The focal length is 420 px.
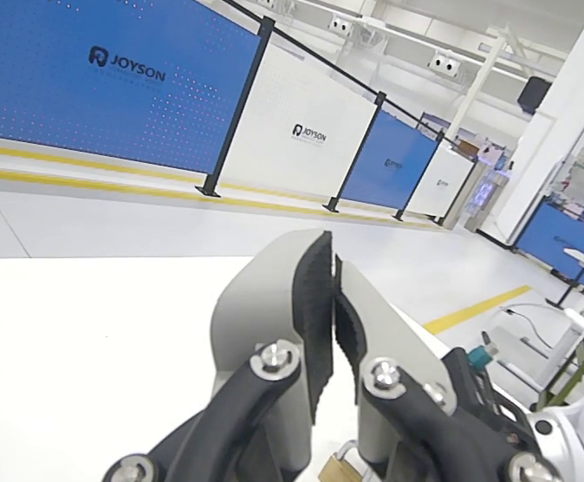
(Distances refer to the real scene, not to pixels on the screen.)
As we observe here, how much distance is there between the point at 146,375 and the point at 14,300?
0.163m

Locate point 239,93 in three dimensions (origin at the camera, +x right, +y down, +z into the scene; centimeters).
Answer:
(-32.6, -93.0, 273.4)

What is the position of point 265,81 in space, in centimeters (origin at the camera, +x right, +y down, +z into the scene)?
(-16.7, -103.8, 280.1)

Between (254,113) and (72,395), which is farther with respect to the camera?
(254,113)

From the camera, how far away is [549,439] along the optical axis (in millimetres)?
305

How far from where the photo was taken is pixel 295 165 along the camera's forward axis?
341.5 cm

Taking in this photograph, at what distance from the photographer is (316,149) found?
3.468 m

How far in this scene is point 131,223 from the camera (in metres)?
2.099

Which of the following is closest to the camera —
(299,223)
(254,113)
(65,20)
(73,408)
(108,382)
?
(73,408)

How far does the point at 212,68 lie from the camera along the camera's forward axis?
8.320 ft

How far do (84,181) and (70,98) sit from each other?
15.65 inches

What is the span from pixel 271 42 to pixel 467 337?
2266mm

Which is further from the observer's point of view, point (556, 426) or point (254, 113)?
point (254, 113)

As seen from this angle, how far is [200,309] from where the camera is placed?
0.570 meters

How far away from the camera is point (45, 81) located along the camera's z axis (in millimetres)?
2038

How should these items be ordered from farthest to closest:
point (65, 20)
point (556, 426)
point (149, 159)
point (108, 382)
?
point (149, 159) > point (65, 20) > point (108, 382) > point (556, 426)

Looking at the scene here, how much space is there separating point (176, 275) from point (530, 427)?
493 millimetres

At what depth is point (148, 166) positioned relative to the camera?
2.642 metres

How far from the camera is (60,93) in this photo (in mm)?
2101

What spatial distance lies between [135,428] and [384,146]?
3.914 meters

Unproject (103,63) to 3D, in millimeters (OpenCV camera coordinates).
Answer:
(-907, -856, 2155)

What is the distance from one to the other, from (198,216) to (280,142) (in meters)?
1.011

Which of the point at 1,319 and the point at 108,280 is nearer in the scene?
the point at 1,319
